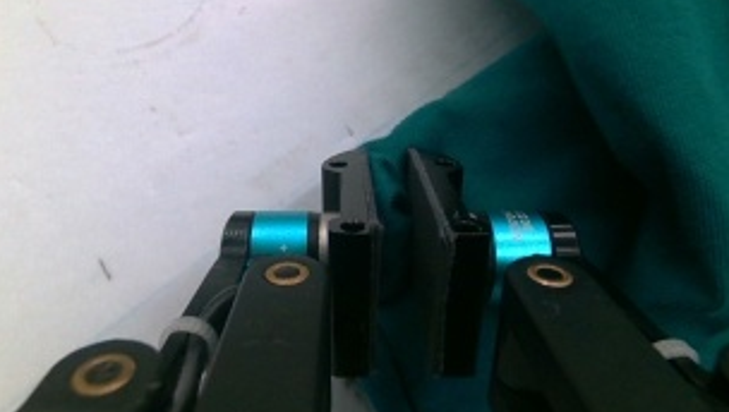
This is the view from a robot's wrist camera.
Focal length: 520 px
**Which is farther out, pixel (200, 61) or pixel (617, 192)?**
Pixel (200, 61) sits farther back.

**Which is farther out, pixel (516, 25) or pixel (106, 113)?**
Pixel (516, 25) sits farther back.

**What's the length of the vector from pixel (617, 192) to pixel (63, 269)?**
Approximately 11.7cm.

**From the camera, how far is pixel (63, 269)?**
Roughly 11.2cm.

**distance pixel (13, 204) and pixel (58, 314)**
approx 3.1cm

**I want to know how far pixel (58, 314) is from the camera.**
It's roughly 10.7cm from the lens.

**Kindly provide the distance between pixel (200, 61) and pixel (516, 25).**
~9.1cm

